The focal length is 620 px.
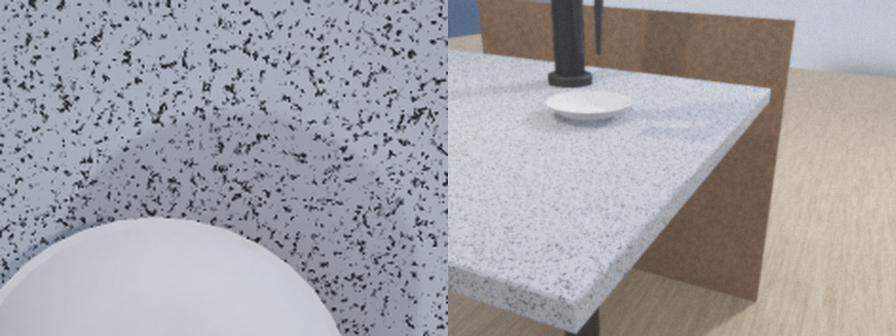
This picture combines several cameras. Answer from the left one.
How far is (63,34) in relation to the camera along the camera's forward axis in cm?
21.3

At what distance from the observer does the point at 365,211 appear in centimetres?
22.3

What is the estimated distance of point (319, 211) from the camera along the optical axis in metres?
0.22

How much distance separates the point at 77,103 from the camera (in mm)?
215

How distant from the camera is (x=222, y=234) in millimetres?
198

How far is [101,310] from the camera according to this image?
21.8 cm

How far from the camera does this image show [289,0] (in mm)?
216

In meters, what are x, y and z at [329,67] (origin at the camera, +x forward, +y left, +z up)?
(0.218, -0.036, 0.034)

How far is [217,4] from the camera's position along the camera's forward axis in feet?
0.70

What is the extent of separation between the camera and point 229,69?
0.712ft
